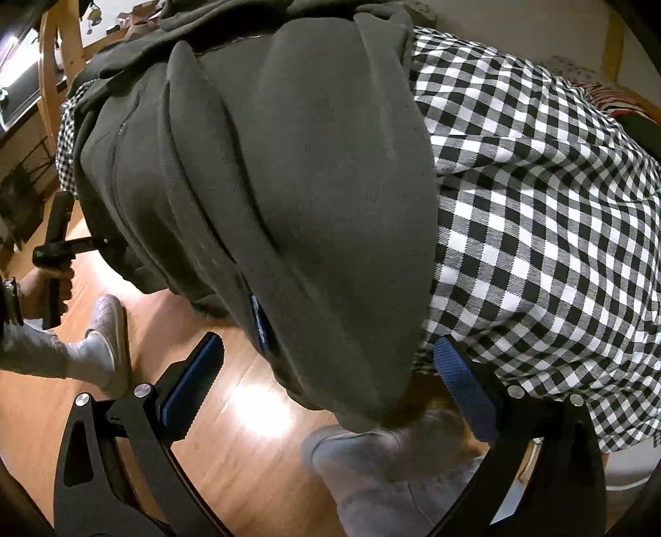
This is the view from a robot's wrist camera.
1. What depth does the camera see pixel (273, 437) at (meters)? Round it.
About 0.39 meters
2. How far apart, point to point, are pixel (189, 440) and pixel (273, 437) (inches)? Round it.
About 7 inches
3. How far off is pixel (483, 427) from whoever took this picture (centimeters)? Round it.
About 6 centimeters
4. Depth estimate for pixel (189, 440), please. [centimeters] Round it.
About 37 centimeters
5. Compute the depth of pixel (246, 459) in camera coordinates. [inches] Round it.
About 14 inches
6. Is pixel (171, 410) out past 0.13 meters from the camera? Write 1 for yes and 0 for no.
0
